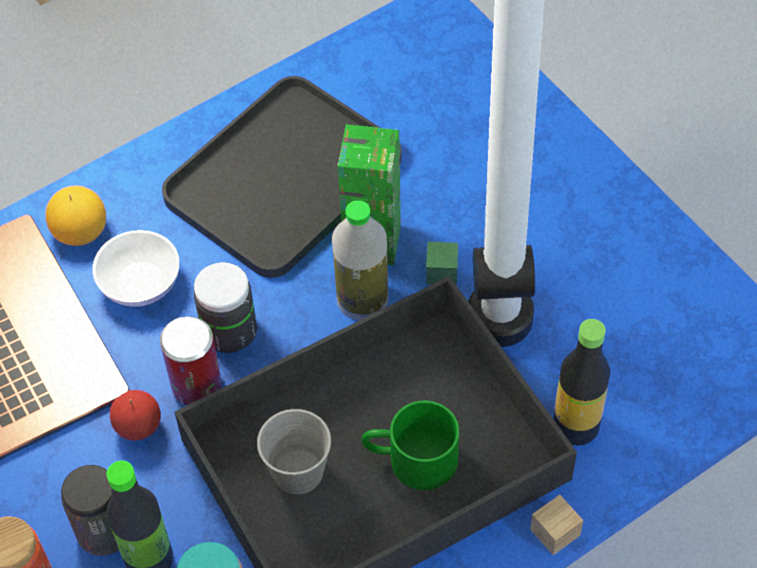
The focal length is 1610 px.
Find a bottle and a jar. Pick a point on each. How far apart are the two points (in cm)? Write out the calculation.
Bottle: pixel (360, 263), depth ≈ 205.0 cm
Jar: pixel (226, 306), depth ≈ 204.5 cm
Difference across the image ≈ 17.8 cm
Depth difference = 205.0 − 204.5 = 0.5 cm
Total distance = √(difference across the image² + depth difference²) = √(17.8² + 0.5²) = 17.8 cm
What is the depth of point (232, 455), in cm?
205.1
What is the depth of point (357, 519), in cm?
199.9
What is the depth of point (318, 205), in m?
2.27
